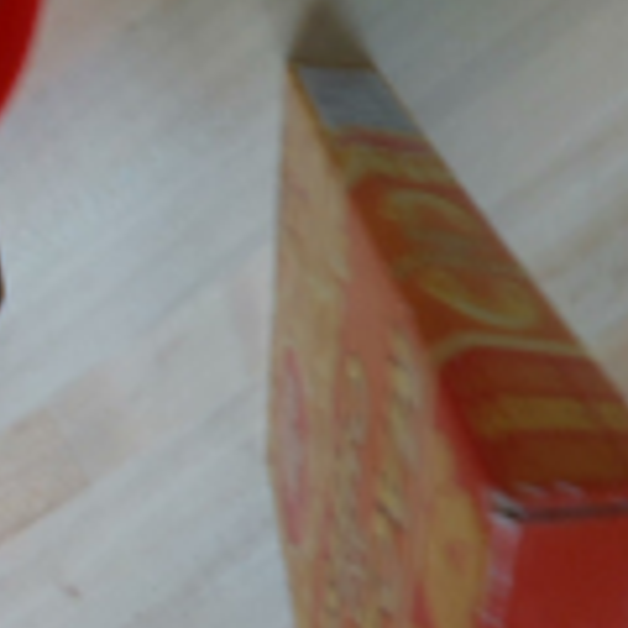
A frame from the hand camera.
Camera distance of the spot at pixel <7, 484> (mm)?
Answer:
Looks like 244 millimetres.
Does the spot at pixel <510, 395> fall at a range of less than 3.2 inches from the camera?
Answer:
No
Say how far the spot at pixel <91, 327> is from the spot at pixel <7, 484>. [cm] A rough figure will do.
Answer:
Close to 6 centimetres.
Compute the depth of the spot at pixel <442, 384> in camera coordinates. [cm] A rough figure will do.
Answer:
11 centimetres or so.
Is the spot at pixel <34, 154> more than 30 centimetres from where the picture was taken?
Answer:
No
